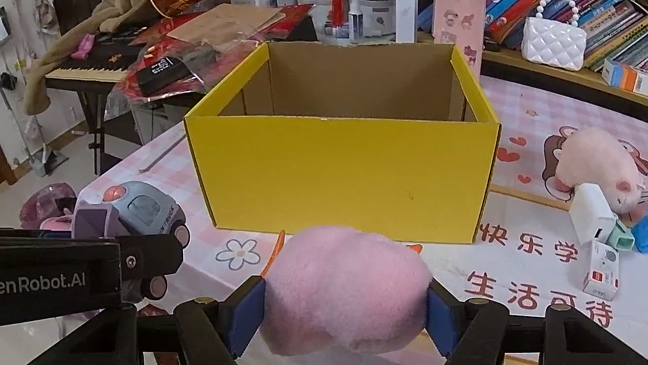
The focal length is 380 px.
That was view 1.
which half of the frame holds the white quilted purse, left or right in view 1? right
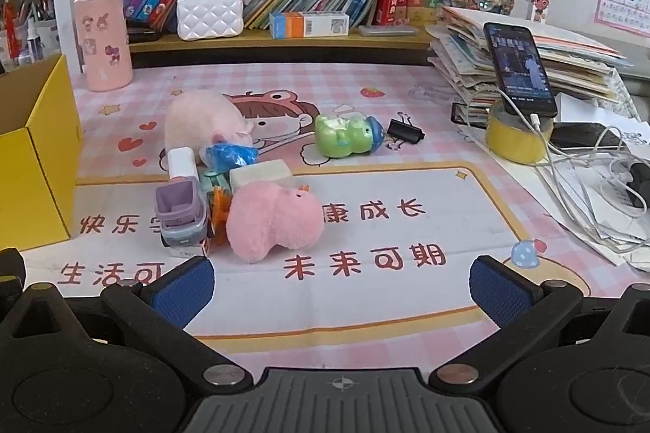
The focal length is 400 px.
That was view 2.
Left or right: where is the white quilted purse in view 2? left
